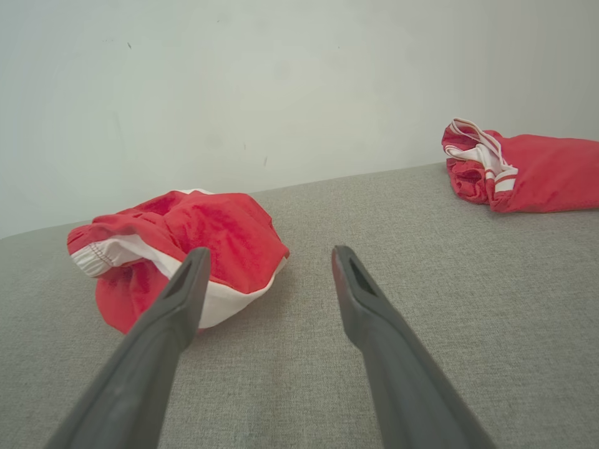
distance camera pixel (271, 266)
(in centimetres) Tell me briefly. The camera is 19.7 cm from pixel (271, 266).
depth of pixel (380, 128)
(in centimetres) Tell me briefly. About 57.2 cm from the camera.
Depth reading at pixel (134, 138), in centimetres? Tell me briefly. I'd say 59.8 cm.
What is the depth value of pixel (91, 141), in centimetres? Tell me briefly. Looks like 60.4 cm.
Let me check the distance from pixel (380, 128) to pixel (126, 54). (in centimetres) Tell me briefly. 47.0 cm or so.
